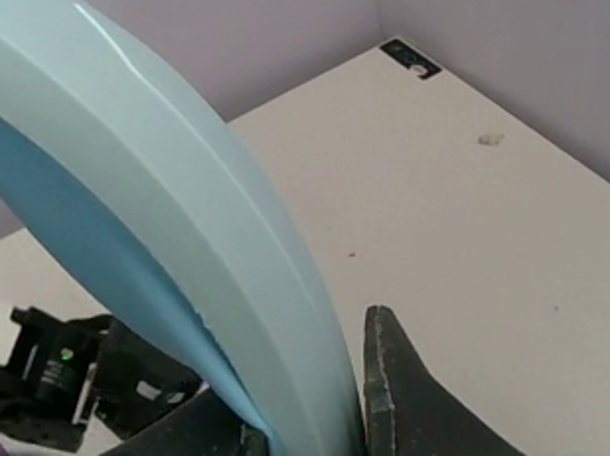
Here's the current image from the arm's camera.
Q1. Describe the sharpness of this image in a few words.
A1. Rather soft and slightly blurry

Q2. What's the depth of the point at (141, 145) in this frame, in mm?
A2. Around 84 mm

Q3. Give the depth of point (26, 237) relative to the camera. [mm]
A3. Around 983 mm

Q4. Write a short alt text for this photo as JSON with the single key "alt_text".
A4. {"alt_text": "A curved pale blue object held at a dark gripper above an off-white surface, with a black mechanical device at the lower left."}

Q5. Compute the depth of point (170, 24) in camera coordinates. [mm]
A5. Around 980 mm

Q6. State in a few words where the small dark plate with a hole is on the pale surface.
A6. At its far corner

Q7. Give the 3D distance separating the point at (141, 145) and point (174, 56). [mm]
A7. Around 958 mm

